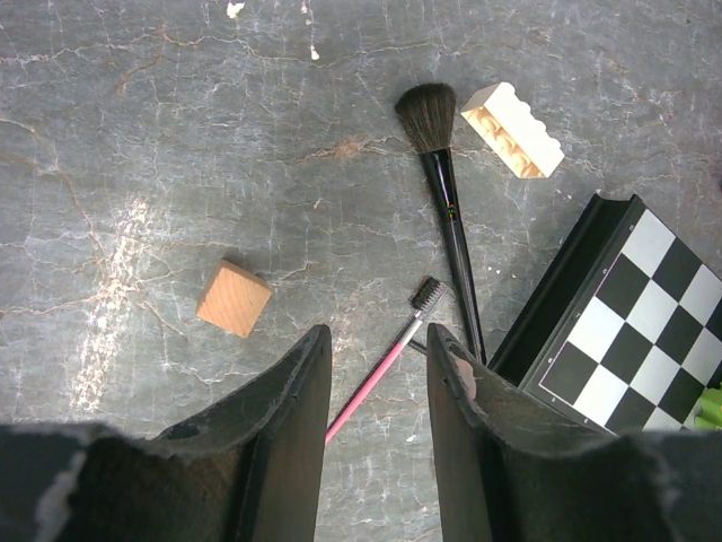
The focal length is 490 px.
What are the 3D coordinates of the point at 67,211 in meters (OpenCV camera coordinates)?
(-0.153, -0.031, 0.260)

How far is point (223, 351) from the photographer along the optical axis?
29.4 cm

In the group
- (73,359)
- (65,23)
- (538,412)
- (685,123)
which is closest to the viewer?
(538,412)

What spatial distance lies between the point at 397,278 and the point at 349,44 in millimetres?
145

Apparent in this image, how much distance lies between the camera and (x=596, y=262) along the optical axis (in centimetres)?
31.8

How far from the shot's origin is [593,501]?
0.04 m

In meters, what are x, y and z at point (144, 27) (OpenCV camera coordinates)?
(-0.112, -0.126, 0.256)

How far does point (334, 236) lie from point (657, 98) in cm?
26.9

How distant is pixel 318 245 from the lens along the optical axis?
300 millimetres

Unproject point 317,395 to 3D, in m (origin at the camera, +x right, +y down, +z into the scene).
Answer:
(-0.010, 0.029, 0.112)

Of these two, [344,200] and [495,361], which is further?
[495,361]

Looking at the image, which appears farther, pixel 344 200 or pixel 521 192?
pixel 521 192

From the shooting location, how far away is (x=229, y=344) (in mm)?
295

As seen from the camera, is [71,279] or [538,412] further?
[71,279]

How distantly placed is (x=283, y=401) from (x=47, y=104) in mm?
241

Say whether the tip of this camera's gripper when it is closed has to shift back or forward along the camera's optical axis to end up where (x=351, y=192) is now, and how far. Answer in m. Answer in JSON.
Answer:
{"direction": "forward", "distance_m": 0.152}

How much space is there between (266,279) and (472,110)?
16.4cm

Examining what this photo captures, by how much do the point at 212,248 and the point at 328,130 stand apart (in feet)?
0.32

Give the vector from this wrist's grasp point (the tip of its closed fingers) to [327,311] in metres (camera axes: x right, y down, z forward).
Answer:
(-0.025, 0.006, 0.159)

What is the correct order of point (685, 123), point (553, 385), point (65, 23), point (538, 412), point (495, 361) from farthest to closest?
1. point (685, 123)
2. point (495, 361)
3. point (553, 385)
4. point (65, 23)
5. point (538, 412)

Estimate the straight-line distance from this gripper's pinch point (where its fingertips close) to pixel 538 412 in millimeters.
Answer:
73

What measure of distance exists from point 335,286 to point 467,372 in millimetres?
211

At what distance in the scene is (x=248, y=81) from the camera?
27.5 centimetres

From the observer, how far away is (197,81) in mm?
267

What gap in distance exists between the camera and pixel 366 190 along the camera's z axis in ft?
1.00

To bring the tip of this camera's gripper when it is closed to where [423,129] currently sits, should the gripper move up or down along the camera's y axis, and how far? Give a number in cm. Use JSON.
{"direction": "up", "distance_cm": 10.5}

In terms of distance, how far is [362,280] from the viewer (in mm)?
312
